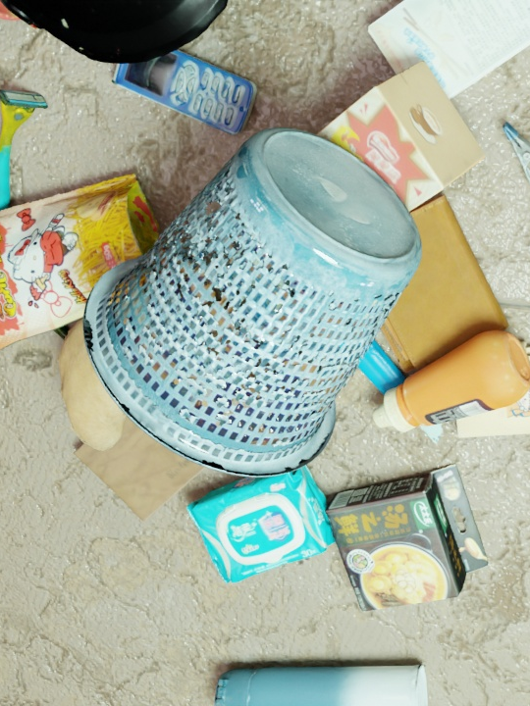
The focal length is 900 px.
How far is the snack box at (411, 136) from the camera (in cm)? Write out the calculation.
Edges: (327, 139), (424, 62)
Physical size: about 9.9 cm
Size in pixels = sqrt((424 - 327)^2 + (139 - 62)^2) = 124 px
Depth = focal length * physical size / size in pixels = 900 * 9.9 / 124 = 71.9 cm
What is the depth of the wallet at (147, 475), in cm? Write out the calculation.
Edges: (79, 446), (150, 515)
Physical size: about 9.8 cm
Size in pixels = sqrt((150 - 79)^2 + (515 - 446)^2) = 99 px
Depth = focal length * physical size / size in pixels = 900 * 9.8 / 99 = 89.1 cm
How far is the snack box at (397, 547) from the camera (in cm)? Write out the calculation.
Edges: (343, 562), (475, 521)
Physical size: about 13.2 cm
Size in pixels = sqrt((475 - 343)^2 + (562 - 521)^2) = 138 px
Depth = focal length * physical size / size in pixels = 900 * 13.2 / 138 = 86.1 cm
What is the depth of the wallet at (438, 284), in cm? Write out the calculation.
Edges: (437, 196), (504, 329)
Physical size: about 13.2 cm
Size in pixels = sqrt((504 - 437)^2 + (329 - 196)^2) = 149 px
Depth = focal length * physical size / size in pixels = 900 * 13.2 / 149 = 79.7 cm
